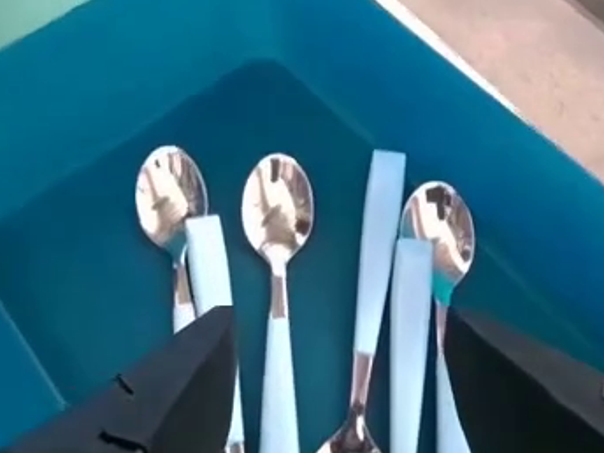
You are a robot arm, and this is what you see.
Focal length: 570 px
lateral move to align with the handle at (387, 164)	Right: 1 in.
the handle at (387, 164) along-axis offset from the fingertips	6 in.
